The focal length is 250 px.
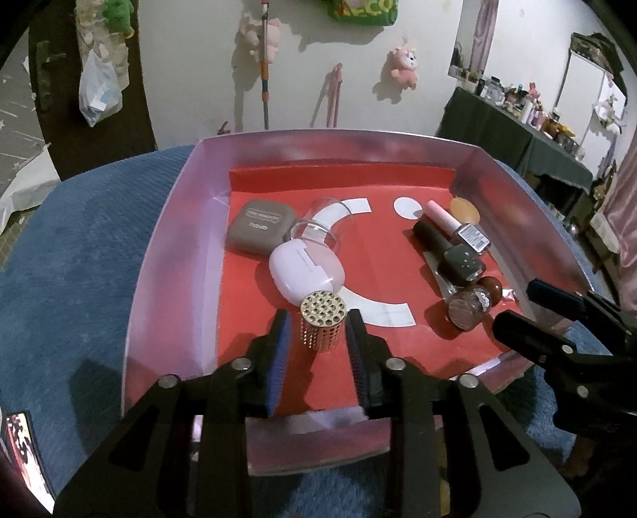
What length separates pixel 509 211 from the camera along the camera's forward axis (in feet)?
0.680

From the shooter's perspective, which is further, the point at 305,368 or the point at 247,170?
the point at 247,170

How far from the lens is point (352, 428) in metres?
0.110

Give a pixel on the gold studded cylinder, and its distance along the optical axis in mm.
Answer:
(323, 326), 126 mm

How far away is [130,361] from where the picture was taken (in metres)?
0.069

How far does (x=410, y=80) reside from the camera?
3.323 ft

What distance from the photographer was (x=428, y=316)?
0.545ft

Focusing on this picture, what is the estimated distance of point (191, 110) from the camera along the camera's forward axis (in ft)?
3.503

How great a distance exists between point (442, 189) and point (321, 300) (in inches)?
8.77

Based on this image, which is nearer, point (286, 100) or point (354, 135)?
point (354, 135)

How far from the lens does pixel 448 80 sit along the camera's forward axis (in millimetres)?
1071

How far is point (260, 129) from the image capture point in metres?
1.250

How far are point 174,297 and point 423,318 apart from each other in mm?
166

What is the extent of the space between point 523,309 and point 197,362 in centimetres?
27.4

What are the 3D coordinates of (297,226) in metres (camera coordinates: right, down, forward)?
(-0.014, -0.022, 0.194)

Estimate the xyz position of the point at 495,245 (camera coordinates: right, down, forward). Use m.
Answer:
(0.202, -0.010, 0.224)

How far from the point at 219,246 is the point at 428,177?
0.766 ft

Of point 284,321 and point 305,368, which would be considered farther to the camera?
point 305,368

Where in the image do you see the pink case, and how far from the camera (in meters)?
(305, 273), 0.155 meters
